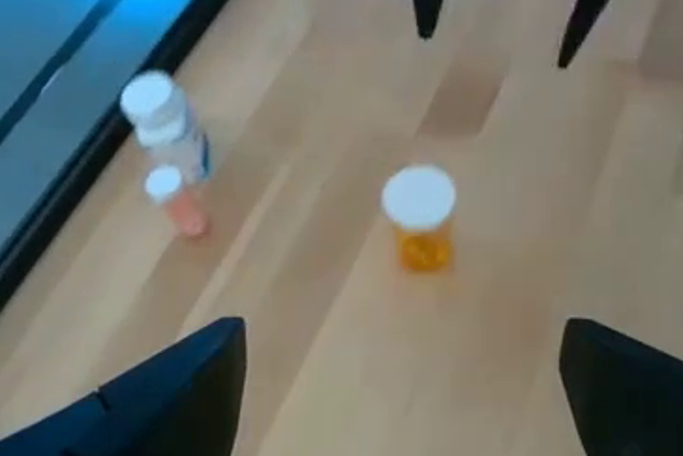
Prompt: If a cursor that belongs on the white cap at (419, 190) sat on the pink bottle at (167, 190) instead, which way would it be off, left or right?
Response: Left.

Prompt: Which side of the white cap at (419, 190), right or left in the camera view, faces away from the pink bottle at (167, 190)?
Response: Right.

